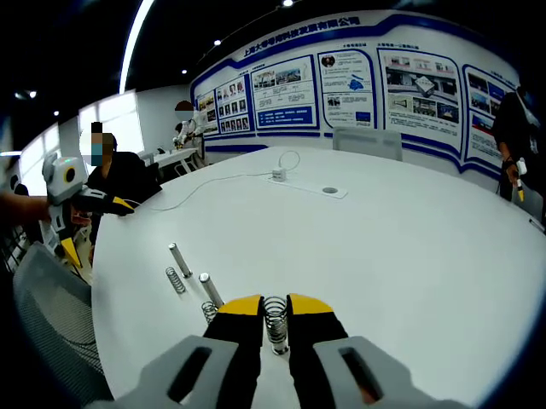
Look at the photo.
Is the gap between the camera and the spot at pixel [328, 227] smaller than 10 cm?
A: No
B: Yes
A

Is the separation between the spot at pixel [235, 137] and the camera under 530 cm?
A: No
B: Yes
B

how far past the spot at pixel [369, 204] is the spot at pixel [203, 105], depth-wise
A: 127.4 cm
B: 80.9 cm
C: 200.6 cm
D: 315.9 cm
D

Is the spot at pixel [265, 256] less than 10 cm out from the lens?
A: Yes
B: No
B

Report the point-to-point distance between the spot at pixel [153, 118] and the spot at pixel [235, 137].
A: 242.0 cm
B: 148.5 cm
A

